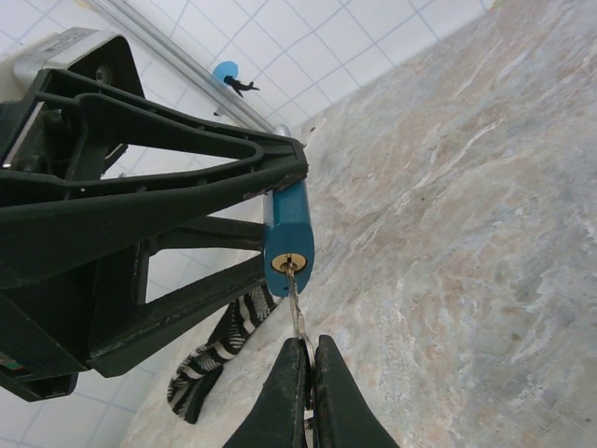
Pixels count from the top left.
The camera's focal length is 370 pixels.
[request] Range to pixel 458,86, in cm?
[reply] 38.8 cm
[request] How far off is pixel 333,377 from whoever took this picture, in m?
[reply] 0.071 m
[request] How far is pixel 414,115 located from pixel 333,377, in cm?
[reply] 40.5 cm
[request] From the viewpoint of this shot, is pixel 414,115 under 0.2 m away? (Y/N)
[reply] N
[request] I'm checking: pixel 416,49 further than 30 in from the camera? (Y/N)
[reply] N
